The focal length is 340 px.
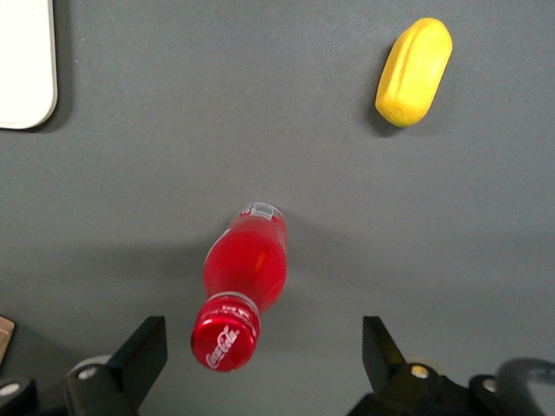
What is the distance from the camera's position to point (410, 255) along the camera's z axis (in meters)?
0.319

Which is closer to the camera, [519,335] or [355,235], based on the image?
[355,235]

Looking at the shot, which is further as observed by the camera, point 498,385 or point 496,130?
point 496,130

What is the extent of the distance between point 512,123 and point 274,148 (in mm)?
215

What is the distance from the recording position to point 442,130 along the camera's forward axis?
0.977ft

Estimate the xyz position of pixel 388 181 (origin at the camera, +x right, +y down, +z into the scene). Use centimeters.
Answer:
(9.7, -2.4, 30.6)

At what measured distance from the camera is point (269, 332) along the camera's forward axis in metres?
0.333

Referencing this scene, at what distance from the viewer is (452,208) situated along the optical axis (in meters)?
0.311

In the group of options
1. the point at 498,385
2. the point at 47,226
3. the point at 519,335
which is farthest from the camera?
the point at 519,335

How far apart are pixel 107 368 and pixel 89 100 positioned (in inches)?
10.48

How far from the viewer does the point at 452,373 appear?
1.123 ft

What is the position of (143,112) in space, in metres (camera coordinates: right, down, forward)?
(-0.122, -0.085, 0.294)

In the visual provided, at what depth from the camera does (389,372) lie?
4.06 inches

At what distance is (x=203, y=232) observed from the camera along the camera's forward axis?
31.4 centimetres

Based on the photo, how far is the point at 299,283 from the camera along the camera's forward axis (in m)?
0.323

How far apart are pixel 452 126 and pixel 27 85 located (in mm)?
373

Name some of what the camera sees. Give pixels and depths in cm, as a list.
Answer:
- bottle (244, 276): 17.0 cm

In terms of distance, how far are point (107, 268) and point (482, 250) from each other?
1.183 feet
